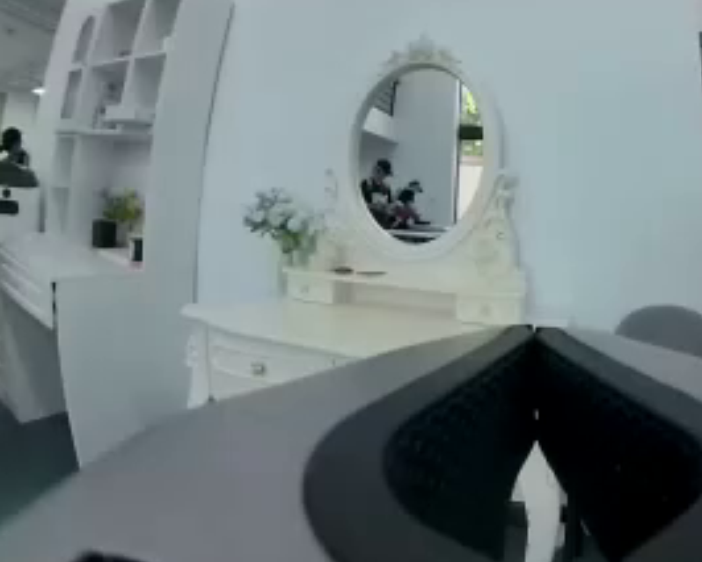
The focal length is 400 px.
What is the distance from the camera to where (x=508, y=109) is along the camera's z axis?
105.6 centimetres

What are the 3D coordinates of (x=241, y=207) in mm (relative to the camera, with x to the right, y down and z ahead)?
(-425, -264, 1636)

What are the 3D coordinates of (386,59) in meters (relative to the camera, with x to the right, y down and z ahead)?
(0.074, -0.719, 1.220)

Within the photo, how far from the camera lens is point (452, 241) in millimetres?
1186

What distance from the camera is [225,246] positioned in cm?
171.5

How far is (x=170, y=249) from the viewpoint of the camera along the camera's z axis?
5.598 ft

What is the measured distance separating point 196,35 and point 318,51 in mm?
559

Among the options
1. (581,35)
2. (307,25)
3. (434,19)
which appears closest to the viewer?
(581,35)

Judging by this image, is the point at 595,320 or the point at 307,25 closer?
the point at 595,320

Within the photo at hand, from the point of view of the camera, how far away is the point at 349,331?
3.584 ft

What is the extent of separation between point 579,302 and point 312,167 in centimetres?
98.7

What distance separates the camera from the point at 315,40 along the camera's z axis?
1.366 metres

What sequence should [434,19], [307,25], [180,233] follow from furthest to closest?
[180,233]
[307,25]
[434,19]

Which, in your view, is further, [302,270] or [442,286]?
[302,270]

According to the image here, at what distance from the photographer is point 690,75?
0.765 meters

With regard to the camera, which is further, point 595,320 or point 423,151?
point 423,151

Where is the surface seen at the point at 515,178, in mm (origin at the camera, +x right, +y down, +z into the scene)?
(468, -287, 1085)

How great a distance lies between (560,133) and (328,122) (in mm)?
797

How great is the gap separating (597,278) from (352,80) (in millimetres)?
1042

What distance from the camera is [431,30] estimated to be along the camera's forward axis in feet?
3.710

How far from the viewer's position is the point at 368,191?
1332 mm

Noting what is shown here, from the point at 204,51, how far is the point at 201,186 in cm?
54.4

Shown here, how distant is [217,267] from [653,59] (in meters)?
1.782
